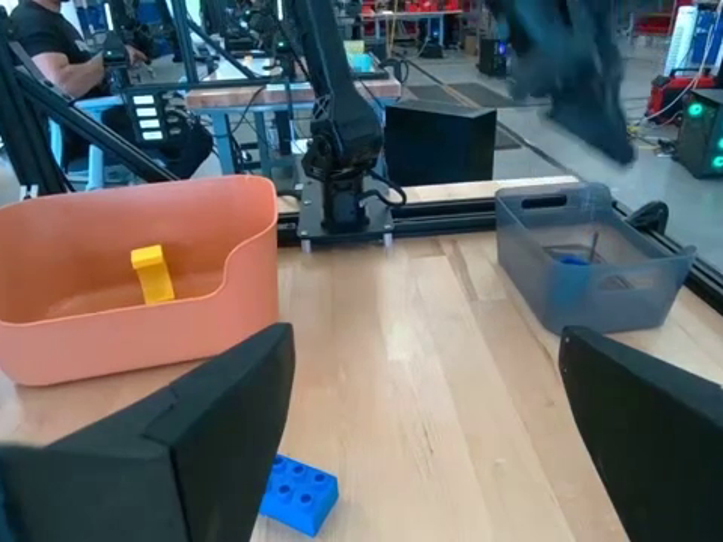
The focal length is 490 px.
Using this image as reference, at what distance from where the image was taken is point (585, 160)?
129.73 inches

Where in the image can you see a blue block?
(571, 256)

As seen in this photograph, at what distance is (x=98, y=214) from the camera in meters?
0.522

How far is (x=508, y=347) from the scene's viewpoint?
17.49 inches

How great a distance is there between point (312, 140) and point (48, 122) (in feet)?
0.991

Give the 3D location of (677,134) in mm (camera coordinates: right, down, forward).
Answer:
(2408, -1040, 3570)

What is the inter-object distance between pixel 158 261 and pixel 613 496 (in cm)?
49.9

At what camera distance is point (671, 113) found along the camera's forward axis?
12.036 ft

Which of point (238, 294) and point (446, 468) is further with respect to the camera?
point (238, 294)

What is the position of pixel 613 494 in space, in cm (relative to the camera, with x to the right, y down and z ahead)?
(4.5, 4.0, 8.4)

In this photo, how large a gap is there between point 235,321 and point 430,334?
7.07 inches

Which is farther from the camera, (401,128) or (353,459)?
(401,128)

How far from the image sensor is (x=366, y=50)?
2076 millimetres

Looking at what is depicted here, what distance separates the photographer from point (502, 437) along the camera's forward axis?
1.164ft

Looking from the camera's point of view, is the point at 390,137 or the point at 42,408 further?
the point at 390,137

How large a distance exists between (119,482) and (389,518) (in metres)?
0.291

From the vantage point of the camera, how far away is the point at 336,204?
0.630 meters

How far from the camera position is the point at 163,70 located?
188.8cm
